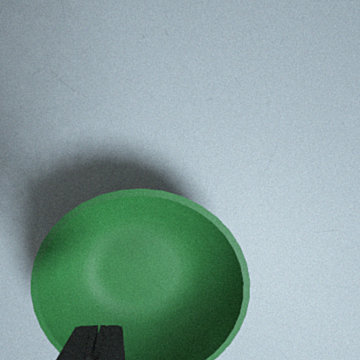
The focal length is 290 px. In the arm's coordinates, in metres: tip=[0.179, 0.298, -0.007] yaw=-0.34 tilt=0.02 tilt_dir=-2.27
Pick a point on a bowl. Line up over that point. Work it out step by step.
Bowl: pixel (143, 280)
Spot straight below the gripper: (114, 267)
Offset right in the image ≈ 0.016 m
Offset up in the image ≈ -0.008 m
Image right, in the arm's axes = (cos(yaw), sin(yaw)) = (cos(-0.34), sin(-0.34)) = (0.943, -0.333)
Image up, in the arm's axes = (-sin(yaw), cos(yaw)) = (0.333, 0.943)
Move = offset right · image right + offset up · image up = 0.016 · (0.943, -0.333) + (-0.008) · (0.333, 0.943) = (0.012, -0.013) m
Target = tip + move = (0.179, 0.298) + (0.012, -0.013) = (0.191, 0.285) m
Length of the move = √(0.012² + (-0.013)²) = 0.018 m
Lined up before the move (within 0.02 m)? 0.018 < 0.02, so yes
